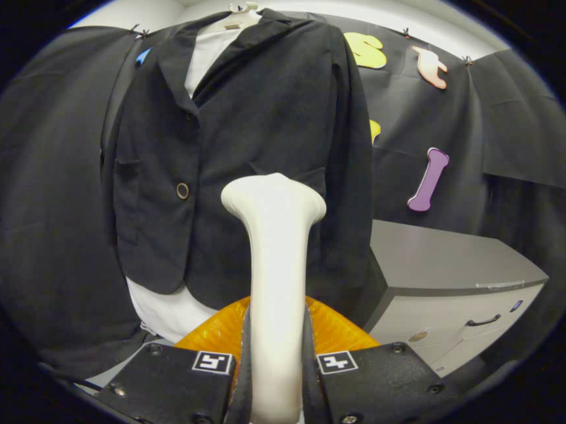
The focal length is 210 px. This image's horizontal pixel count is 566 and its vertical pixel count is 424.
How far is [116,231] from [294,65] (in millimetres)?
481

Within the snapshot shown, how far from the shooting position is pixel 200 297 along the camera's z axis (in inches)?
11.20

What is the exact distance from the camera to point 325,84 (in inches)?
9.91

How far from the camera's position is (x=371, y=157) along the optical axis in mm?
275

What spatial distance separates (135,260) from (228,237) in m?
0.189

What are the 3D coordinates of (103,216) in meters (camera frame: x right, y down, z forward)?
(-0.373, 0.011, 0.319)

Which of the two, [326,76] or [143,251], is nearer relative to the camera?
[326,76]

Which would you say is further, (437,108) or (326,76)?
(437,108)

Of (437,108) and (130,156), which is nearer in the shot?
(130,156)

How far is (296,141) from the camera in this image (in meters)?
0.261

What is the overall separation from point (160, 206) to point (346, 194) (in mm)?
274

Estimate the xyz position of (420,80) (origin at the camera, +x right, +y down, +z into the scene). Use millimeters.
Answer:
(575, -631, 552)

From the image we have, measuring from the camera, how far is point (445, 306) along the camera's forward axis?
22.3cm

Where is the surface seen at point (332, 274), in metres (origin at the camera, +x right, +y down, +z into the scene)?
(0.076, 0.109, 0.303)

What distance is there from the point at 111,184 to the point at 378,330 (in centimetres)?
55.7

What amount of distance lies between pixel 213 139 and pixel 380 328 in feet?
1.320

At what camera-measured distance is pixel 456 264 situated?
0.263 m

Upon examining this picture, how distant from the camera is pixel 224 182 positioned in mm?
265

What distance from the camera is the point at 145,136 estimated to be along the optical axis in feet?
0.887

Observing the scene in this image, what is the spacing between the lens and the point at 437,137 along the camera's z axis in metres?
0.632

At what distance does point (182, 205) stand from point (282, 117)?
195 millimetres
